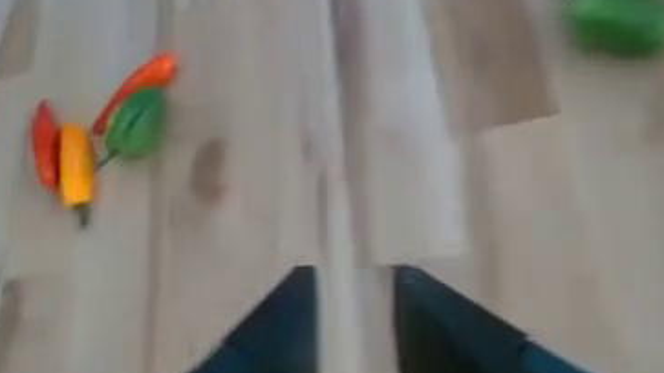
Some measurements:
To make the green pepper located at column 621, row 17's bounding box enclose the red chili located at column 44, row 123 as well, do you extend it on the left or right side?
left

If you counted objects on each side of the photo's vertical midline, which side's count, right or left, would include the green pepper located at column 621, row 17?
right

Would moving the gripper right in the camera's view bring it closer to the red chili located at column 44, row 123?
no

